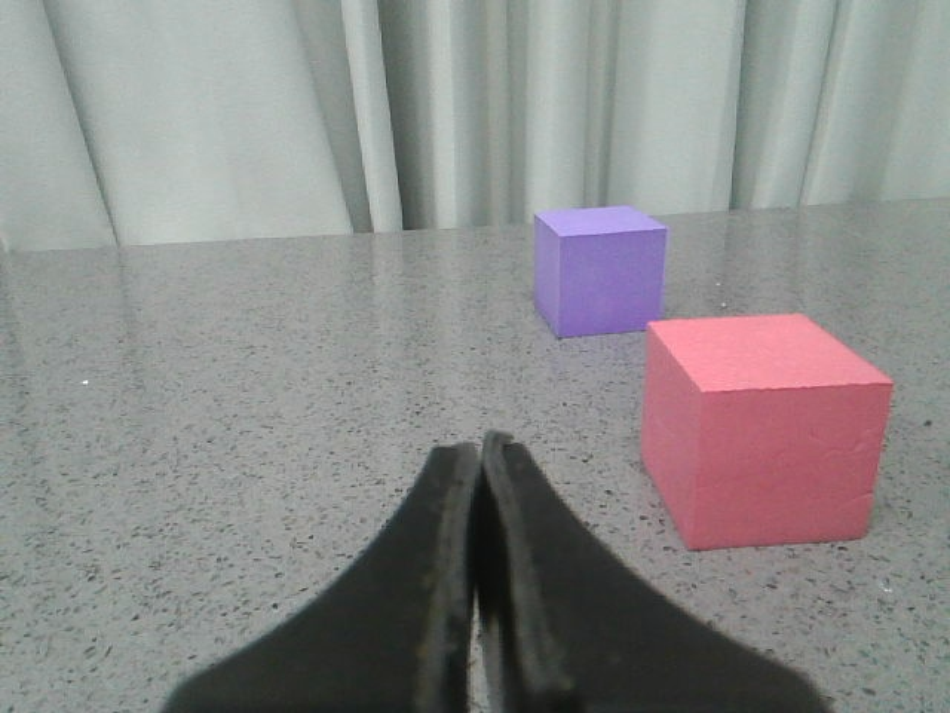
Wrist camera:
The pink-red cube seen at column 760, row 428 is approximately 0.085 metres in width.
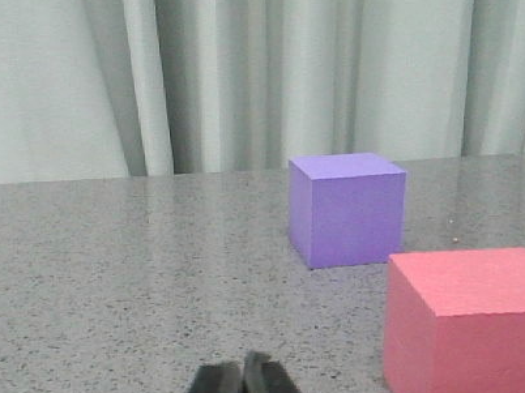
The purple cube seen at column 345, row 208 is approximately 0.079 metres in width.
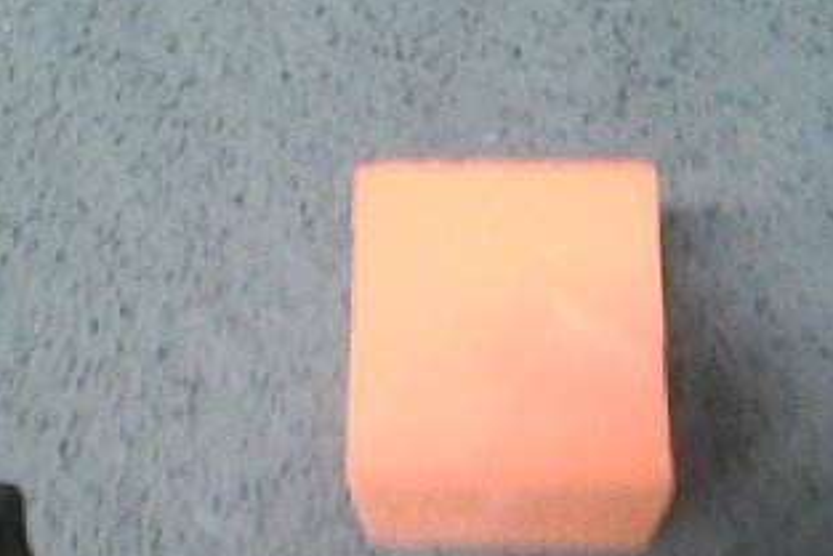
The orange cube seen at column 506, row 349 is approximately 0.058 metres in width.
